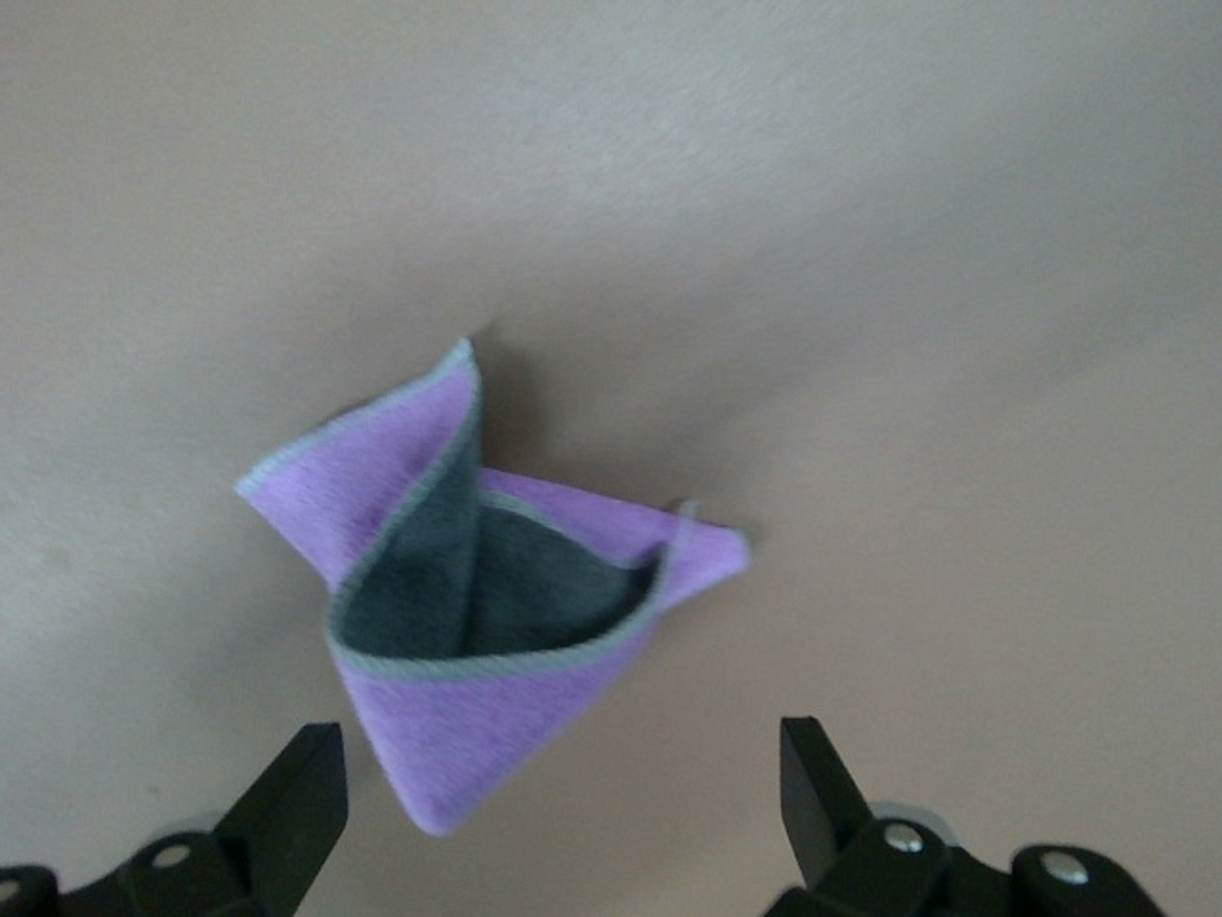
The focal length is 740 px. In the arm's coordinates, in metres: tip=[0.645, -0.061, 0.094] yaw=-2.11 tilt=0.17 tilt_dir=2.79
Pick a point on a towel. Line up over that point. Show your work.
Towel: pixel (493, 593)
Where the gripper would land: (569, 644)
Gap right in the image ≈ -0.027 m
Gap up in the image ≈ -0.011 m, ignoring height (the point only appears above the landing spot because of the viewpoint)
Image right, in the arm's axes = (cos(yaw), sin(yaw)) = (cos(-2.11), sin(-2.11)) = (-0.513, -0.858)
Image up, in the arm's axes = (-sin(yaw), cos(yaw)) = (0.858, -0.513)
Move = gap right · image right + gap up · image up = -0.027 · (-0.513, -0.858) + (-0.011) · (0.858, -0.513) = (0.004, 0.029) m
Target = tip + move = (0.645, -0.061) + (0.004, 0.029) = (0.649, -0.032) m
Distance to move = √(0.004² + 0.029²) = 0.029 m
Lined up before the move (within 0.02 m)? 0.029 ≥ 0.02, so no
